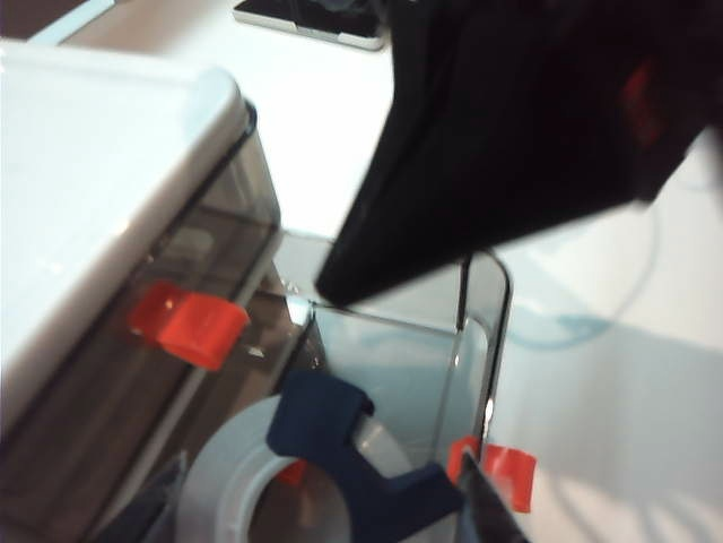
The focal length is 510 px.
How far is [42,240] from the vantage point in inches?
4.13

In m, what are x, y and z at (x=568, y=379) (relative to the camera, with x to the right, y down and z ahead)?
(0.094, 0.051, 0.244)

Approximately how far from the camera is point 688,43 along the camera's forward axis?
0.10m

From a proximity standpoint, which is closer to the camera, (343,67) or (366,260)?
(366,260)

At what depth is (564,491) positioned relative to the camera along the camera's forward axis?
21.4cm

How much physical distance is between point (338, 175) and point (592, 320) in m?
0.18

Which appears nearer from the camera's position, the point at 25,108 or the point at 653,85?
the point at 653,85

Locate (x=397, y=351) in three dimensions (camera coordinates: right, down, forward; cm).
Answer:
(1.3, 4.0, 26.1)

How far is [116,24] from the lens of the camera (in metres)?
0.51

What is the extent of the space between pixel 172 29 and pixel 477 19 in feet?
1.56

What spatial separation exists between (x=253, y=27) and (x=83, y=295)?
0.46 metres

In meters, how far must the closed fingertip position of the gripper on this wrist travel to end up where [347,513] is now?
0.01

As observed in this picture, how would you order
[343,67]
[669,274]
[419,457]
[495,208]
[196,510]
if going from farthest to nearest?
1. [343,67]
2. [669,274]
3. [419,457]
4. [495,208]
5. [196,510]

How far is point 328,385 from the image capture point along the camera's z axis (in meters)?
0.10

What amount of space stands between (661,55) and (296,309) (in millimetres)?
157

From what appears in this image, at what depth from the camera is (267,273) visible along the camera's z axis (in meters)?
0.19

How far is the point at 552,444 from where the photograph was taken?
227 mm

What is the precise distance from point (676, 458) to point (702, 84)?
17.5cm

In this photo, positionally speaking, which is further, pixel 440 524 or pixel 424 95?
pixel 424 95

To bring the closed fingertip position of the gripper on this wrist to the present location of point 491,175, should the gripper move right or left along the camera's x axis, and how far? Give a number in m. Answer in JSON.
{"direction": "right", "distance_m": 0.038}

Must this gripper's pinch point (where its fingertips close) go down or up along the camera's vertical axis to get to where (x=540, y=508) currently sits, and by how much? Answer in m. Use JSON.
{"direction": "down", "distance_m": 0.058}

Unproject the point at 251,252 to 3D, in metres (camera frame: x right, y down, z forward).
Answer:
(-0.039, -0.007, 0.168)

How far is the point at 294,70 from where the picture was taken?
1.423 feet

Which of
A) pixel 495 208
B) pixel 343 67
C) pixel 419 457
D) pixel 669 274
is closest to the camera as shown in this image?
pixel 495 208

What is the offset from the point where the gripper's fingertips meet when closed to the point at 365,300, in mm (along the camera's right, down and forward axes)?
(8, -30, 46)

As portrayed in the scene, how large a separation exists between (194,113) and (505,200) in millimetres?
81

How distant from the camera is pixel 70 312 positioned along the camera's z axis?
0.324ft
